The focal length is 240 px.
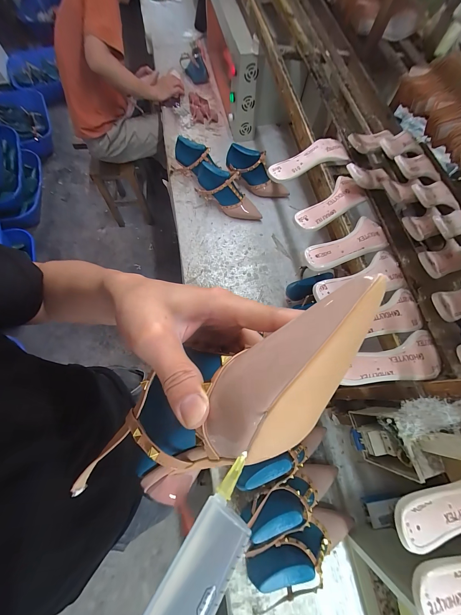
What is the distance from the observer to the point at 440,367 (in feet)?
1.276

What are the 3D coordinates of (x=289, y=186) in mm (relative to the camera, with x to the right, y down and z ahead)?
(218, -448, 869)

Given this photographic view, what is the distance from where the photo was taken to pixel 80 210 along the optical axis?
5.042 ft

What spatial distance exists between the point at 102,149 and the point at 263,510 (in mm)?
1410

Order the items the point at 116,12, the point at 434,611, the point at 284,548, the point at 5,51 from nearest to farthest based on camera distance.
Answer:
the point at 434,611 → the point at 284,548 → the point at 116,12 → the point at 5,51

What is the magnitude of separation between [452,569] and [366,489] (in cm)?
35.0

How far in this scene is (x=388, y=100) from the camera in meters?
0.903

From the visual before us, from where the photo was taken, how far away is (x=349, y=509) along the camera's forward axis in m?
0.551

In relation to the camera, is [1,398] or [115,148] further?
[115,148]

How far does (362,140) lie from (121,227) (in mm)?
1405

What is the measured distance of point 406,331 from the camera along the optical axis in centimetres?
39.6

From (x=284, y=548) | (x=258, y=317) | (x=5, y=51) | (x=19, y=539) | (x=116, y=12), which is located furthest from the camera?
(x=5, y=51)

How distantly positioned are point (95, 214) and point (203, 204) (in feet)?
3.456

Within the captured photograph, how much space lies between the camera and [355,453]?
603 millimetres

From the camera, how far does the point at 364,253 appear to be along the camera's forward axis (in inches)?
17.44

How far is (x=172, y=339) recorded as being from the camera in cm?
15.6

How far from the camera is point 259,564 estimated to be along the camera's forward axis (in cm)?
44.6

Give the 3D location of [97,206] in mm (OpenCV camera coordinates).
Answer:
(-847, -647, 1504)

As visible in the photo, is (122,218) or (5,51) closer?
(122,218)

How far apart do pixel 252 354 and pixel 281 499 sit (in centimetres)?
50.1

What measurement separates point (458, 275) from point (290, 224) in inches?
19.71

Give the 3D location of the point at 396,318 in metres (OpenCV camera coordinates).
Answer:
(0.278, 0.019, 0.395)

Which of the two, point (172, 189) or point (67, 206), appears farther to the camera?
point (67, 206)
